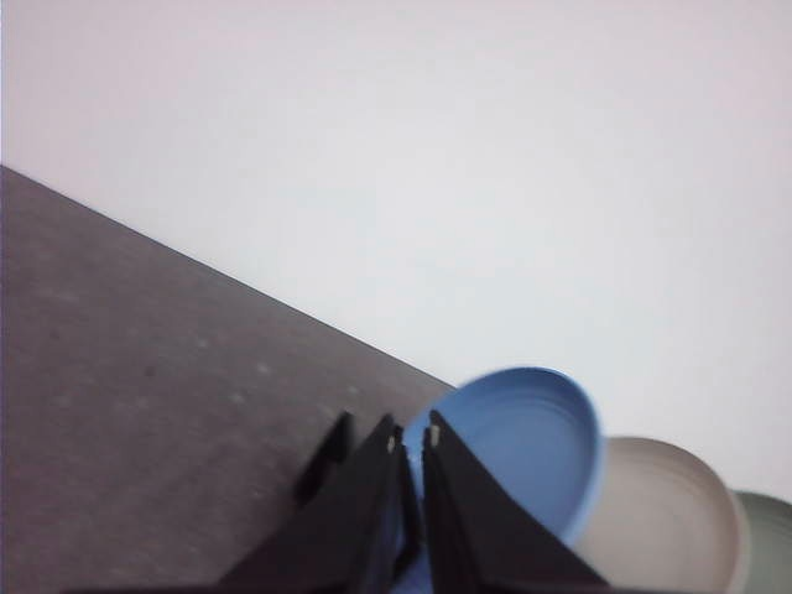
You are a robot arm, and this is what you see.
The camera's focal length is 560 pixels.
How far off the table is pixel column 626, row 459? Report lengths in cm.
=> 14.5 centimeters.
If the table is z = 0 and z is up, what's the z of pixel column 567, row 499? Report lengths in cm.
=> 14.3 centimeters.
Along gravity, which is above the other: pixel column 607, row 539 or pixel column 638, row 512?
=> Pixel column 638, row 512.
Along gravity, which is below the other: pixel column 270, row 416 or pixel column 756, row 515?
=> Pixel column 270, row 416.
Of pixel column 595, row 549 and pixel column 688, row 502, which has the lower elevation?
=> Pixel column 595, row 549.
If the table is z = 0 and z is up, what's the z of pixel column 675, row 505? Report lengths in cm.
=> 14.8 centimeters.
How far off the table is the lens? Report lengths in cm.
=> 27.7 centimeters.
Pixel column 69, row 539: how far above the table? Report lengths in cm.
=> 0.0 centimeters.
